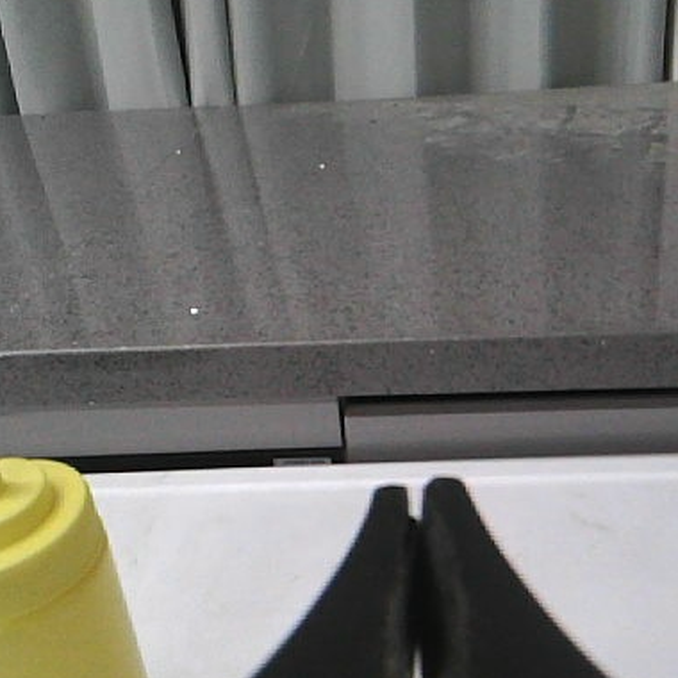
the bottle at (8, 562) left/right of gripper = Left
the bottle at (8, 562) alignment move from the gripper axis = 13.2 centimetres to the left; 10.0 centimetres down
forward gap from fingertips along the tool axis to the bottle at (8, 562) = 13.3 centimetres
